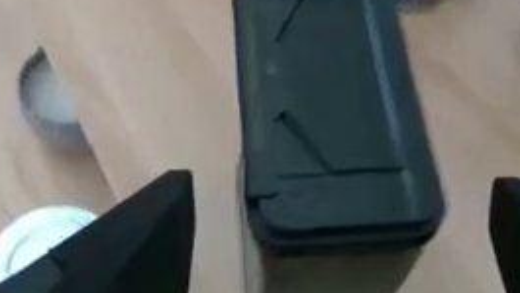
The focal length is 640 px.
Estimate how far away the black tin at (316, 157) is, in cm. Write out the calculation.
True size ≈ 3.0 cm
Opposite edges: (241, 162), (431, 150)
Apparent size = √((431 − 241)² + (162 − 150)²) = 190 px
Depth = focal length × true size / apparent size = 640 × 3.0 / 190 = 10.1 cm
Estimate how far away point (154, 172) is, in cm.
18.8
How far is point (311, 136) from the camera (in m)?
0.10
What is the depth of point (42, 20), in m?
0.22
